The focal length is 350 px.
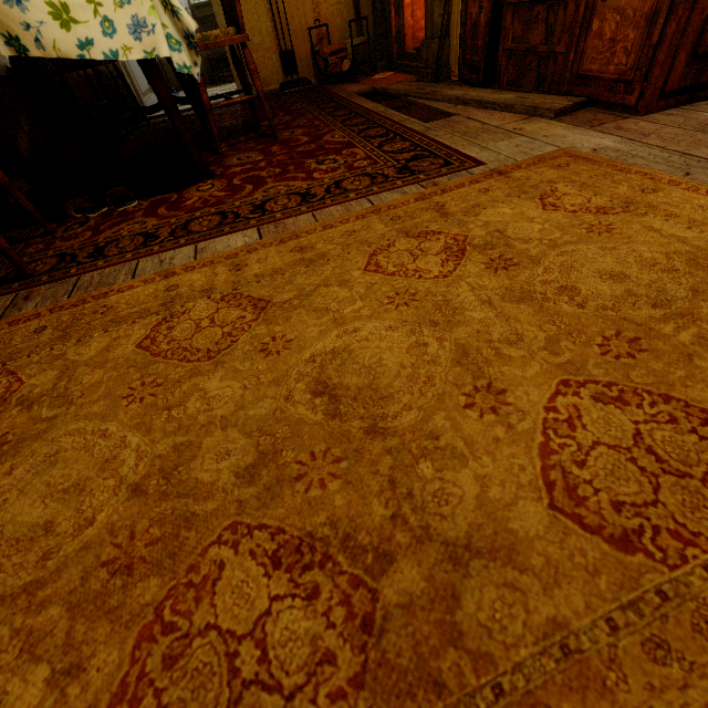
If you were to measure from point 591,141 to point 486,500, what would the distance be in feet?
6.02

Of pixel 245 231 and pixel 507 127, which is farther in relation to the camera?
pixel 507 127

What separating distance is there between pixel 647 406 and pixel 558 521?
0.96 ft

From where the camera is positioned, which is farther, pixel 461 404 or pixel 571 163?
pixel 571 163

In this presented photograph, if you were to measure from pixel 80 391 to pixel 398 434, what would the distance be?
803 millimetres

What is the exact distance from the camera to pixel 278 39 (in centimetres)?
390

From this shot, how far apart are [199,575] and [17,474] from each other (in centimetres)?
51

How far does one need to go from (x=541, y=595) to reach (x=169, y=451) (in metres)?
0.68

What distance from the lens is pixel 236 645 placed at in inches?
18.7

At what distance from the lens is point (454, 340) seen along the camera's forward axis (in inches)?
32.4

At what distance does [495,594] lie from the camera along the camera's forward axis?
0.47 metres

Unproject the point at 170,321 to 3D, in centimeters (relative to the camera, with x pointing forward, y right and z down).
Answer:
(105, -54, -10)

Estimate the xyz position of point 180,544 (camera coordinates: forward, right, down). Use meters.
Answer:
(0.58, -0.28, 0.31)

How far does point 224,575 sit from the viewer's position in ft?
1.77

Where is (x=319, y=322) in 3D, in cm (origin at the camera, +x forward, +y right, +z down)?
(94, -9, -8)

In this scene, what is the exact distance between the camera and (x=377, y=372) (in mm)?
787

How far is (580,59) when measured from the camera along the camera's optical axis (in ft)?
6.47

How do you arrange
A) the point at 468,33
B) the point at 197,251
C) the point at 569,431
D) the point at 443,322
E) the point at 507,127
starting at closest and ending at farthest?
1. the point at 569,431
2. the point at 443,322
3. the point at 197,251
4. the point at 507,127
5. the point at 468,33

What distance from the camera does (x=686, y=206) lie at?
3.56ft

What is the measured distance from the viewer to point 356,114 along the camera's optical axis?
266 centimetres

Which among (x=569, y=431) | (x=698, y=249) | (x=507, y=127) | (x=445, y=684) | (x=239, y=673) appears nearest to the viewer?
(x=445, y=684)

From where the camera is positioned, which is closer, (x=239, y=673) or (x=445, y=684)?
(x=445, y=684)

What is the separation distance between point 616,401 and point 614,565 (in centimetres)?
30
